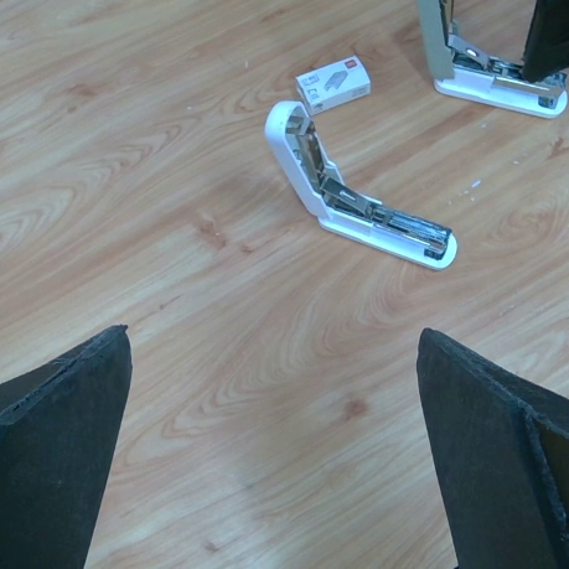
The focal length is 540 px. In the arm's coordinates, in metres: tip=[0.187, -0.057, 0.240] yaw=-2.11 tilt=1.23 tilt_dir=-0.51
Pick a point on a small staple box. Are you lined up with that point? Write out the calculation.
Small staple box: at (335, 84)
Where the gripper would land if lowered straight down: (300, 415)
Error right in the image ≈ 0.030 m
Error up in the image ≈ 0.259 m
Image right, in the arm's axes = (cos(yaw), sin(yaw)) = (cos(-2.11), sin(-2.11)) = (-0.513, -0.858)
Image up, in the arm's axes = (-sin(yaw), cos(yaw)) = (0.858, -0.513)
Move = error right · image right + error up · image up = 0.030 · (-0.513, -0.858) + 0.259 · (0.858, -0.513) = (0.207, -0.159) m
Goal = tip + move = (0.187, -0.057) + (0.207, -0.159) = (0.394, -0.216) m
Length of the move = √(0.207² + (-0.159)²) = 0.261 m
Lined up (within 0.02 m)? 0.261 ≥ 0.02, so no
